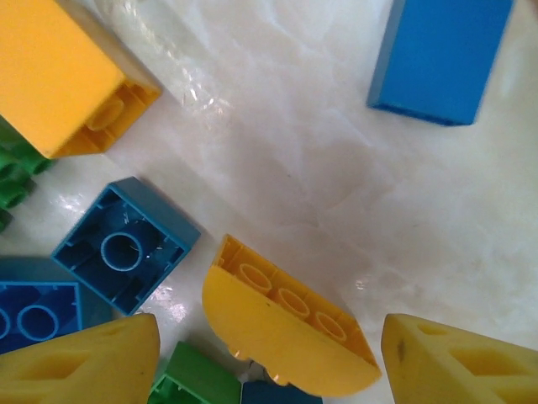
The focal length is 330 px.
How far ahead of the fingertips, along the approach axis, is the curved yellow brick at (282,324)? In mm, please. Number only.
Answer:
6
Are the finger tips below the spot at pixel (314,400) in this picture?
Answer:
no
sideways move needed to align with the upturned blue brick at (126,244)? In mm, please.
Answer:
49 to the left
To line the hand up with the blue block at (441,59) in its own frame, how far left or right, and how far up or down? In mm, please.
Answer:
52 to the right and 69 up
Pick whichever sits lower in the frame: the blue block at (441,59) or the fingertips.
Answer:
the fingertips
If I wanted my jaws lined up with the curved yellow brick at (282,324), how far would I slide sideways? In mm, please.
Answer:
3 to the right
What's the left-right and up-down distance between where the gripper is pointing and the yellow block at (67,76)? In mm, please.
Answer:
52 to the left and 66 up
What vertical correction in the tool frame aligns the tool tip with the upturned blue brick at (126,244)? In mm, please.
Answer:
12 up
